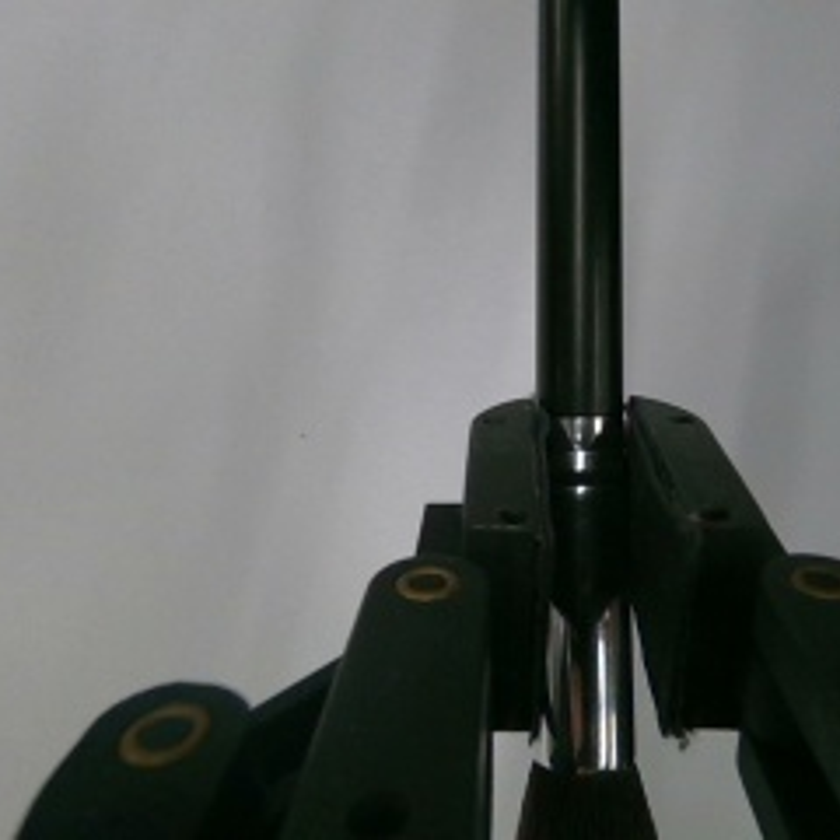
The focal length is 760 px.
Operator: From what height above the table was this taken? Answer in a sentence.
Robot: The lens's height over the table is 19.7 cm.
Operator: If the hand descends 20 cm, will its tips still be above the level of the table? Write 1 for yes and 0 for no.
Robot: 0.
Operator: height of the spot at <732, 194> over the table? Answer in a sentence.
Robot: Relative to the table, the height of the spot at <732, 194> is 0.0 cm.
